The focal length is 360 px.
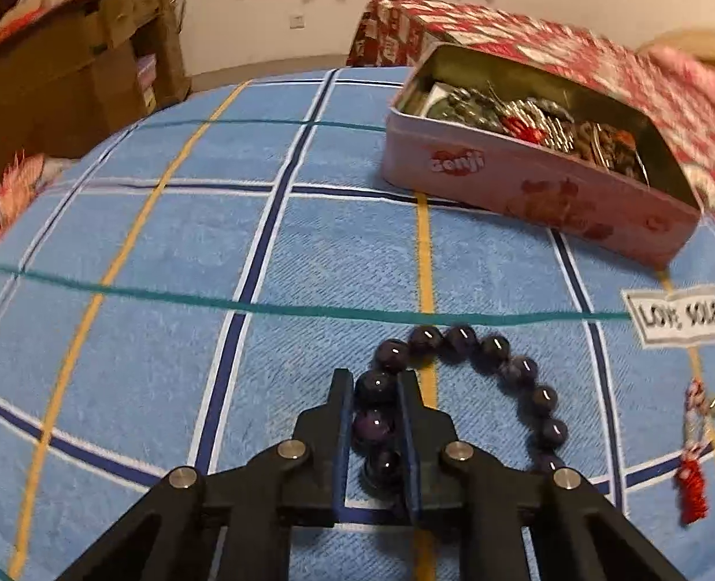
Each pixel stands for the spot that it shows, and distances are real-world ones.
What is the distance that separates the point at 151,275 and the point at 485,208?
0.181 metres

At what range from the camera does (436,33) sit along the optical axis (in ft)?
1.933

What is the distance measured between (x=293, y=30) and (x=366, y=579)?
2.217 meters

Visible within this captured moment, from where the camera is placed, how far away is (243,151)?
21.2 centimetres

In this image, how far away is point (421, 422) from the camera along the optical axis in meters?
0.089

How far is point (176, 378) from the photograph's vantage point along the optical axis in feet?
0.409

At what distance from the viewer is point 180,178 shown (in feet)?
0.638

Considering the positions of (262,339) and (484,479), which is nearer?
(484,479)

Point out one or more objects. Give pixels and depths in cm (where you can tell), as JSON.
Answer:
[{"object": "blue checked cloth", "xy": [137, 355], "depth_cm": 12.9}, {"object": "dark purple bead bracelet", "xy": [518, 369]}]

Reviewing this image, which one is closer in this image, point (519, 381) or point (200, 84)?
point (519, 381)

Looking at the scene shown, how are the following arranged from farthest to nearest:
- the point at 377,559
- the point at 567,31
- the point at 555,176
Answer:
the point at 567,31
the point at 555,176
the point at 377,559

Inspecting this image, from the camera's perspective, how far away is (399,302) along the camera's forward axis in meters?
0.150

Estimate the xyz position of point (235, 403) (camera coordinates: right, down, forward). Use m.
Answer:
(-0.045, 0.041, 0.121)

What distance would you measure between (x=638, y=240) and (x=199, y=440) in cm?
24.1

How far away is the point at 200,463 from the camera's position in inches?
4.17

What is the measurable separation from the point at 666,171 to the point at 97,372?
363 mm

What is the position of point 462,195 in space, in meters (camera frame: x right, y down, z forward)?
(0.058, -0.053, 0.189)

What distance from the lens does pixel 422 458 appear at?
0.076m
